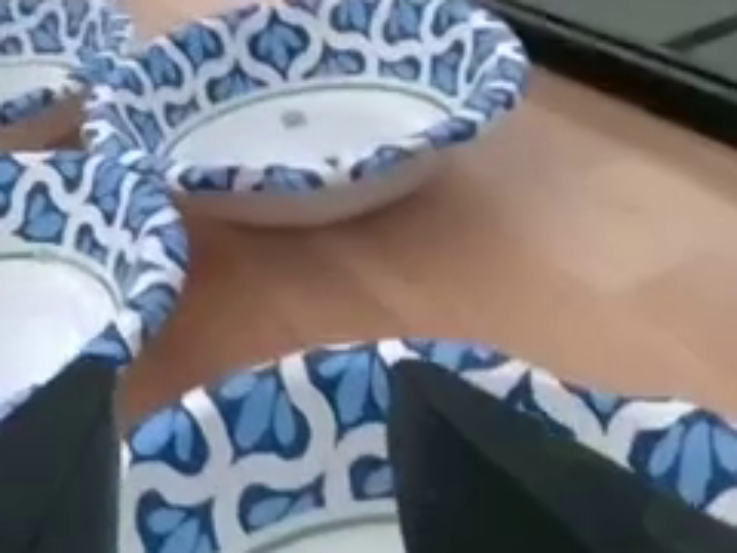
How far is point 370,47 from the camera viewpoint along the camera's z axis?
19.77 inches

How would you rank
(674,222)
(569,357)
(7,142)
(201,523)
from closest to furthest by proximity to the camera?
(201,523) → (569,357) → (674,222) → (7,142)

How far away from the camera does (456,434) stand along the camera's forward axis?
3.55 inches

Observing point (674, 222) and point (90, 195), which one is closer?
point (90, 195)

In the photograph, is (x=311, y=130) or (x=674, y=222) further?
(x=311, y=130)

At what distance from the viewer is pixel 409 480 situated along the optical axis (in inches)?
4.02

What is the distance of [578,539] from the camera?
0.236 feet

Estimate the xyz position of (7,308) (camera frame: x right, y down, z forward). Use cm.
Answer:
(-12.7, 1.2, 33.8)

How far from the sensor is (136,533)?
23.8cm

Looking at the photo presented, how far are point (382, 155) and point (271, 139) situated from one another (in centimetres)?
10.8

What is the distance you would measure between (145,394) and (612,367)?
14.6 cm

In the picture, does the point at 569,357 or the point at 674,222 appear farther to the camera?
the point at 674,222

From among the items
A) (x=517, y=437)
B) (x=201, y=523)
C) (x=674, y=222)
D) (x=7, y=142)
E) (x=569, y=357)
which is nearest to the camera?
(x=517, y=437)

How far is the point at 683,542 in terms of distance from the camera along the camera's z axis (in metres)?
0.073

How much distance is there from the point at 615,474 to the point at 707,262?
0.992ft

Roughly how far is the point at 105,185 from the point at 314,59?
179mm

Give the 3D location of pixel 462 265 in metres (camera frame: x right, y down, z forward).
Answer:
(0.031, -0.004, 0.377)

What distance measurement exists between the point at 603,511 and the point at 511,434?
0.014 m

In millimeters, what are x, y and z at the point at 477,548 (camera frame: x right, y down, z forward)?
(8, 22, 87)

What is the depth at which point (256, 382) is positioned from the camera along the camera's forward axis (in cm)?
26.0

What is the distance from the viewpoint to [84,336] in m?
0.324

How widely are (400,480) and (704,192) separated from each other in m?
0.326

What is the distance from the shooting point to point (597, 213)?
1.306 ft
